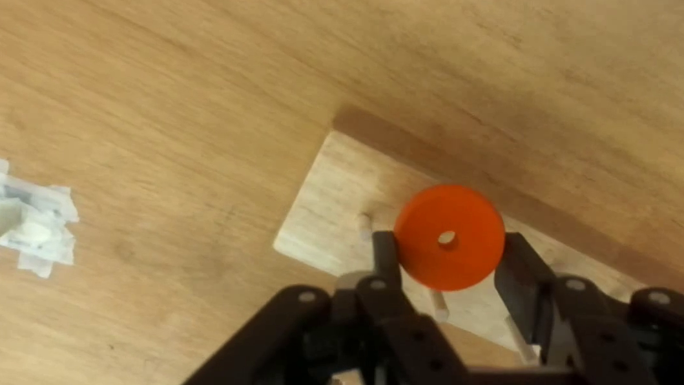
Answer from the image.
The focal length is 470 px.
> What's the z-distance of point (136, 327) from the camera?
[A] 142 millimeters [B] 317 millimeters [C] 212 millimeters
C
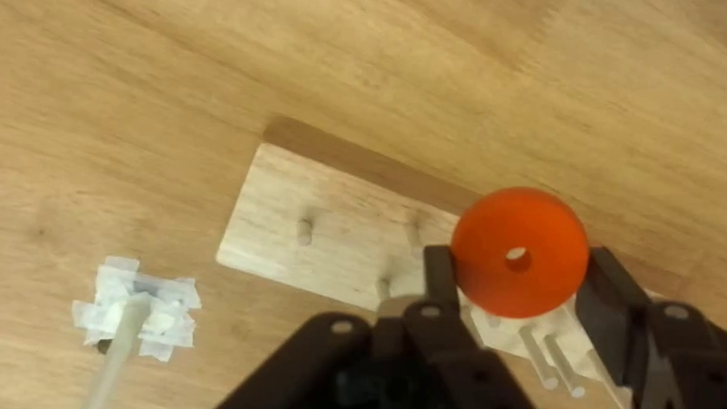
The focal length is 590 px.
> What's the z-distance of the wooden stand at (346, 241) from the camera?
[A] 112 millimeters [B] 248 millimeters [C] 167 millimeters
B
